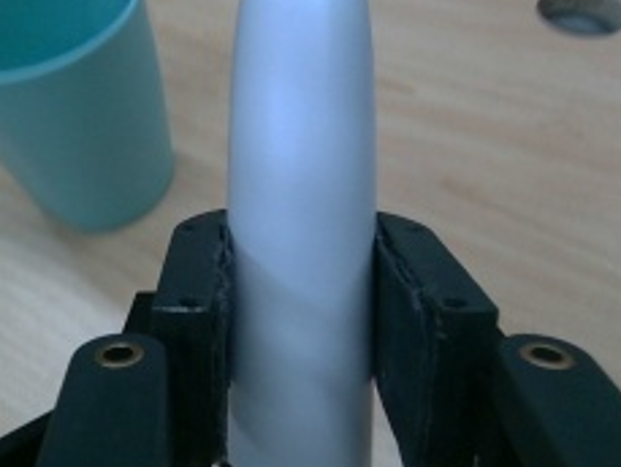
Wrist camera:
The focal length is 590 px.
Q: Estimate, in the real 3D scene, the distance from the mug at 47,99 to the spot at 272,99. (in cm) Digits only.
A: 13.3
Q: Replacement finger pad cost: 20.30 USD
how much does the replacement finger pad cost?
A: 20.30 USD
Q: Figure out whether the mug at 47,99 or the spot at 283,430 is nearer the camera.
A: spot at 283,430
Q: How far away does the spot at 275,256 sit from the point where this was shot? (in cm) Digits only.
A: 9.0
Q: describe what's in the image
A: A black gripper holds a long, smooth, whitish object above a light wood-grain surface, with a teal cup at the left and part of a round metallic item at the top right.
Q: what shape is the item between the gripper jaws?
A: long and rounded, tapering toward the top
Q: What distance separates the spot at 606,33 from the camera? (in cm) Digits only.
A: 34.1
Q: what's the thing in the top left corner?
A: It's a teal cup, partly cut off by the edge of the photo.
